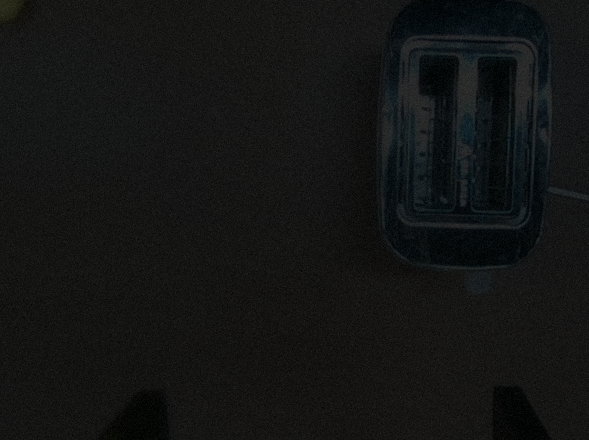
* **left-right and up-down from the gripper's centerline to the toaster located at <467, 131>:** right by 10.5 centimeters, then up by 8.0 centimeters
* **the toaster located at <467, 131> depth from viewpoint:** 50.0 centimeters
